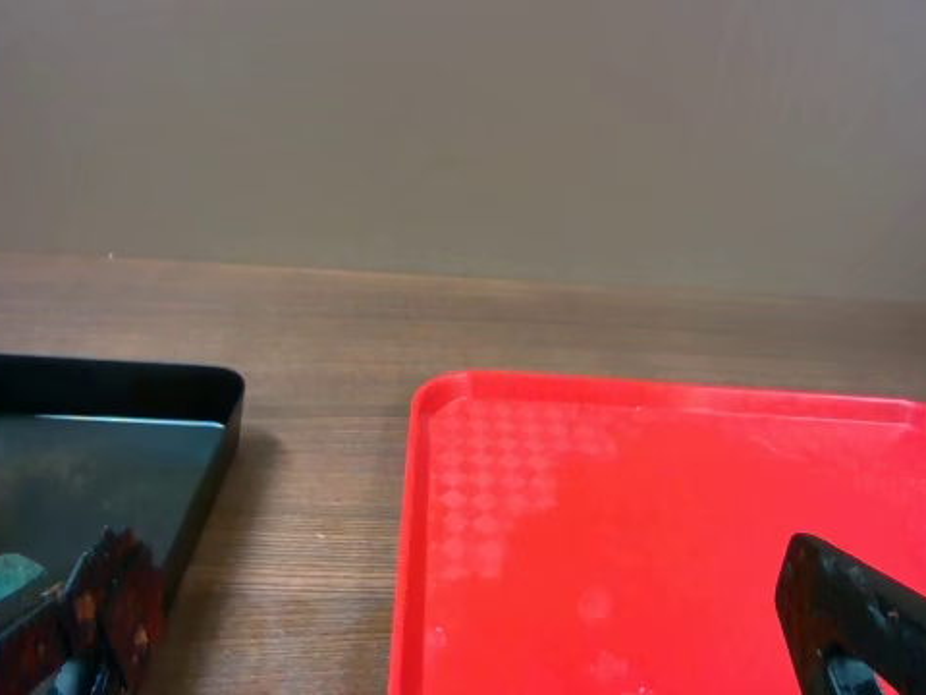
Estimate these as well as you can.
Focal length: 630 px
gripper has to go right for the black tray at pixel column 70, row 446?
no

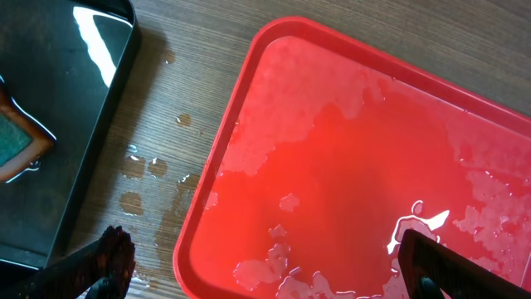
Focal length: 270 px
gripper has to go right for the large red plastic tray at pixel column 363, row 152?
yes

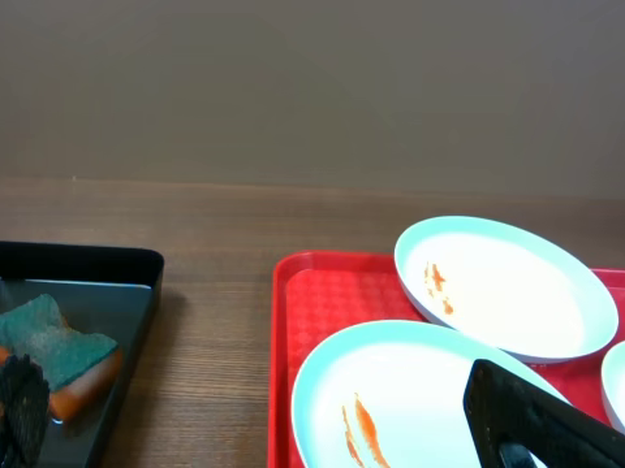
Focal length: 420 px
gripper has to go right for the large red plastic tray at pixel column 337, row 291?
yes

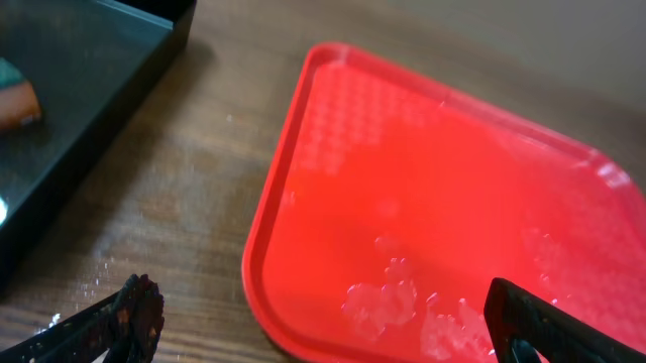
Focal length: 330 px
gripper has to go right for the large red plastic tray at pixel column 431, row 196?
yes

